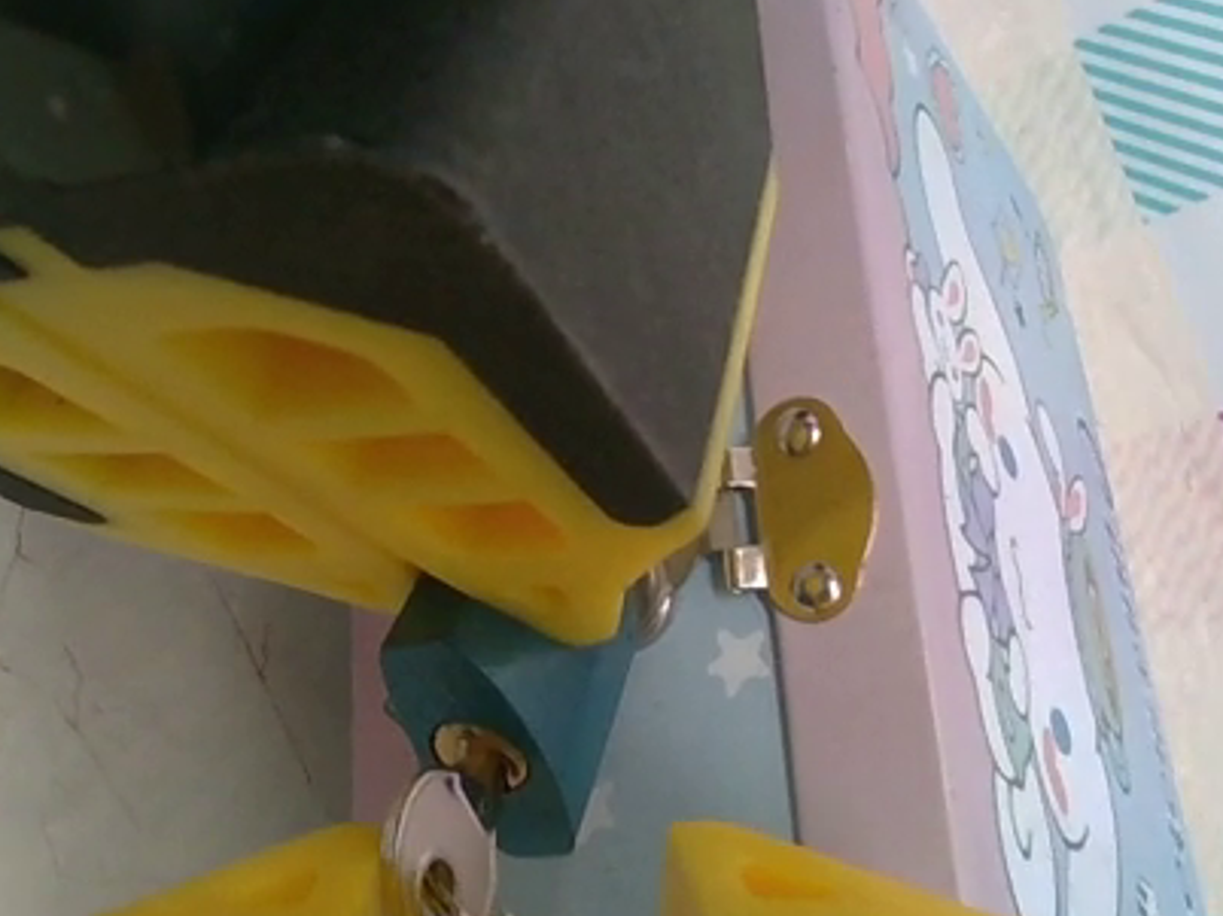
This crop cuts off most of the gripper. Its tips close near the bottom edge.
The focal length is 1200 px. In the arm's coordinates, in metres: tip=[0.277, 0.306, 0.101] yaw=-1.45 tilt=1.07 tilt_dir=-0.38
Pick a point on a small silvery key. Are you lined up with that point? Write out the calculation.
Small silvery key: at (439, 838)
Spot straight below the gripper: (522, 888)
Error right in the picture ≈ -0.010 m
Error up in the picture ≈ 0.003 m
Picture right, in the arm's axes = (cos(yaw), sin(yaw)) = (cos(-1.45), sin(-1.45)) = (0.121, -0.993)
Picture up, in the arm's axes = (-sin(yaw), cos(yaw)) = (0.993, 0.121)
Move = error right × picture right + error up × picture up = -0.010 × (0.121, -0.993) + 0.003 × (0.993, 0.121) = (0.002, 0.010) m
New position = tip + move = (0.277, 0.306) + (0.002, 0.010) = (0.279, 0.316) m
Length of the move = √(0.002² + 0.010²) = 0.010 m
Lined up (within 0.02 m)? 0.010 < 0.02, so yes
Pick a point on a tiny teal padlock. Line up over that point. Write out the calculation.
Tiny teal padlock: at (521, 707)
Spot straight below the gripper: (522, 888)
Error right in the picture ≈ -0.005 m
Error up in the picture ≈ 0.013 m
Picture right, in the arm's axes = (cos(yaw), sin(yaw)) = (cos(-1.45), sin(-1.45)) = (0.121, -0.993)
Picture up, in the arm's axes = (-sin(yaw), cos(yaw)) = (0.993, 0.121)
Move = error right × picture right + error up × picture up = -0.005 × (0.121, -0.993) + 0.013 × (0.993, 0.121) = (0.012, 0.007) m
New position = tip + move = (0.277, 0.306) + (0.012, 0.007) = (0.289, 0.313) m
Length of the move = √(0.012² + 0.007²) = 0.014 m
Lined up already (within 0.02 m)? 0.014 < 0.02, so yes
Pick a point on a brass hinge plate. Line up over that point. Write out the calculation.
Brass hinge plate: at (804, 506)
Spot straight below the gripper: (522, 888)
Error right in the picture ≈ 0.035 m
Error up in the picture ≈ 0.038 m
Picture right, in the arm's axes = (cos(yaw), sin(yaw)) = (cos(-1.45), sin(-1.45)) = (0.121, -0.993)
Picture up, in the arm's axes = (-sin(yaw), cos(yaw)) = (0.993, 0.121)
Move = error right × picture right + error up × picture up = 0.035 × (0.121, -0.993) + 0.038 × (0.993, 0.121) = (0.042, -0.030) m
New position = tip + move = (0.277, 0.306) + (0.042, -0.030) = (0.319, 0.276) m
Length of the move = √(0.042² + (-0.030)²) = 0.052 m
Lined up already (within 0.02 m)? 0.052 ≥ 0.02, so no
